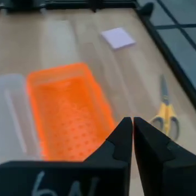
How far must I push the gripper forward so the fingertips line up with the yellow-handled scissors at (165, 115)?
27.2 cm
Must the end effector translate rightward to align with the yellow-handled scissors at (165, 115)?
yes
